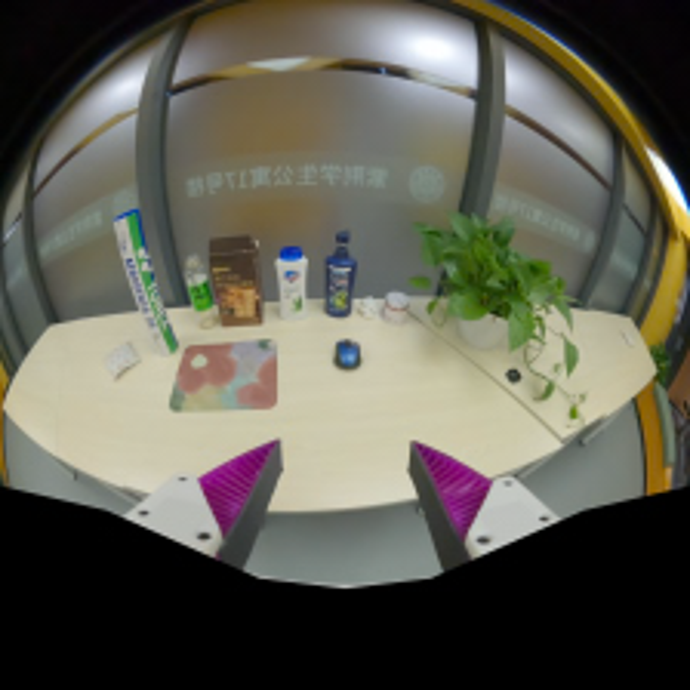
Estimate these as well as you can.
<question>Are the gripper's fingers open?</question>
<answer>Yes, the gripper's fingers are apart.</answer>
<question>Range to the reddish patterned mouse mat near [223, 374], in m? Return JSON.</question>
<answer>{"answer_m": 0.576}</answer>
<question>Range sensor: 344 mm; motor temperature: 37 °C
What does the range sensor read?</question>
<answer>The range sensor reads 344 mm.</answer>
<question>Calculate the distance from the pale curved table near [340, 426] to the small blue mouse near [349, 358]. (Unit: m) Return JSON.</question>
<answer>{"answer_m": 0.159}</answer>
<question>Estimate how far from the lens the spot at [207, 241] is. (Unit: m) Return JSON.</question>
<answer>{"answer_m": 0.730}</answer>
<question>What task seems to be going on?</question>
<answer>The gripper seems to be about to move the computer mouse, perhaps onto the mouse mat.</answer>
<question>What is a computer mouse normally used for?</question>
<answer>It is used to move the pointer and click on things on a computer screen.</answer>
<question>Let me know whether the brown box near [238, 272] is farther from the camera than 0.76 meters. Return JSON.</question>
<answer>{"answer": false}</answer>
